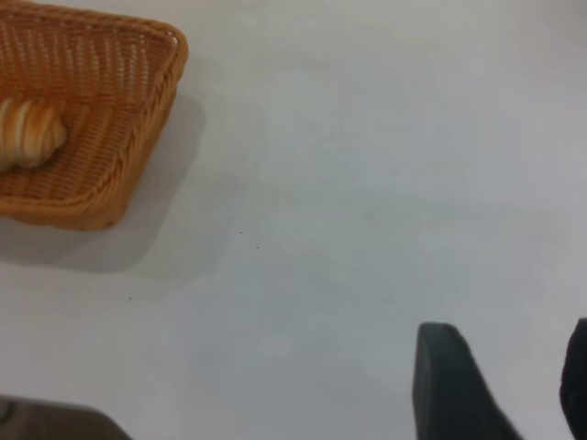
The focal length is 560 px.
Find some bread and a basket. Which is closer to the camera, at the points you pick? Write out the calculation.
Bread: at (33, 132), depth ≈ 45.4 cm
Basket: at (111, 68), depth ≈ 50.5 cm
Compare the depths: 45.4 < 50.5
Closer: bread
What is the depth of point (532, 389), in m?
0.410
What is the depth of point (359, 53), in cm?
58.4
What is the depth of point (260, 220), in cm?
48.0
